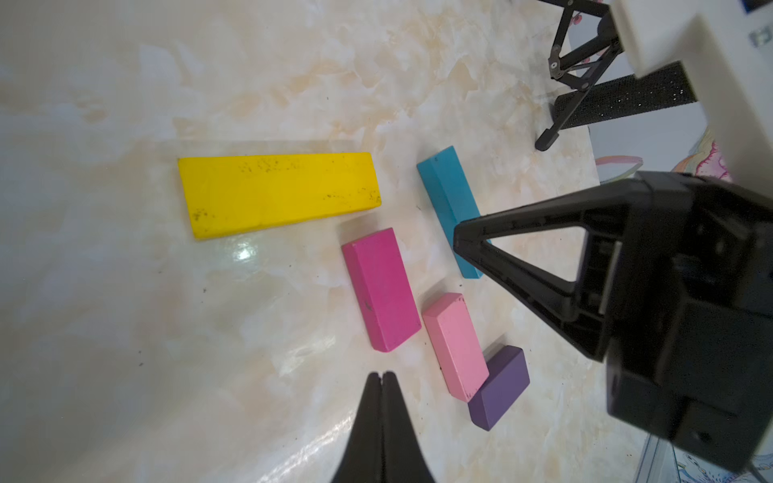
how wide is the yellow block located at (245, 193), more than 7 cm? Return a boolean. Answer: False
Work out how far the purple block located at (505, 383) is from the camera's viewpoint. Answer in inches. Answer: 8 in.
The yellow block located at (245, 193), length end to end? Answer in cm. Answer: 9 cm.
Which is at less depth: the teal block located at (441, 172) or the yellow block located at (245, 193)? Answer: The yellow block.
